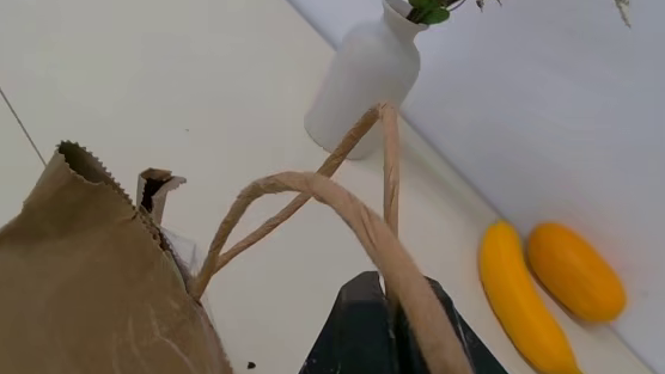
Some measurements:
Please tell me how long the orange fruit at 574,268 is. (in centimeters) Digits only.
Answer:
11.7
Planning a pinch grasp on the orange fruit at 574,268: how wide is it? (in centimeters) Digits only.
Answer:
6.2
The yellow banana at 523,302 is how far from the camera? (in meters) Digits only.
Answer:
0.406
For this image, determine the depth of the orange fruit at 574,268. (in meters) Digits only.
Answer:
0.460
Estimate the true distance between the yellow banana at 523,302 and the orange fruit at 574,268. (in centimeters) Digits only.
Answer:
9.4
